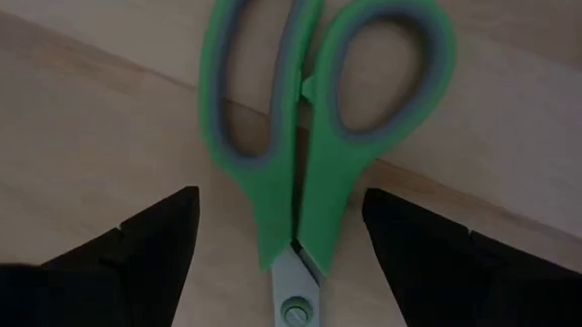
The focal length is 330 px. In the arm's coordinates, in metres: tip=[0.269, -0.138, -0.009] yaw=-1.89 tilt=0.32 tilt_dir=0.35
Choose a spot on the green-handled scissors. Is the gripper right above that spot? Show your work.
Green-handled scissors: pixel (283, 136)
Spot straight below the gripper: (291, 205)
Error right in the image ≈ -0.001 m
Error up in the image ≈ 0.023 m
Image right, in the arm's axes = (cos(yaw), sin(yaw)) = (cos(-1.89), sin(-1.89)) = (-0.314, -0.949)
Image up, in the arm's axes = (-sin(yaw), cos(yaw)) = (0.949, -0.314)
Move = error right · image right + error up · image up = -0.001 · (-0.314, -0.949) + 0.023 · (0.949, -0.314) = (0.022, -0.006) m
Target = tip + move = (0.269, -0.138) + (0.022, -0.006) = (0.291, -0.144) m
Distance to move = √(0.022² + (-0.006)²) = 0.023 m
Lined up (within 0.02 m)? 0.023 ≥ 0.02, so no
